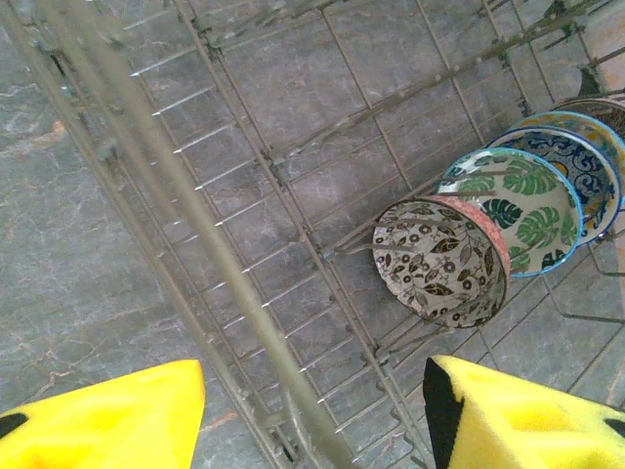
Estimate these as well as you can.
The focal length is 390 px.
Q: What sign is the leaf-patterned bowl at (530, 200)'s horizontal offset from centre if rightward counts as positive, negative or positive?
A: Positive.
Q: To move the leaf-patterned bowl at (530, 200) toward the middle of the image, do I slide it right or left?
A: Left.
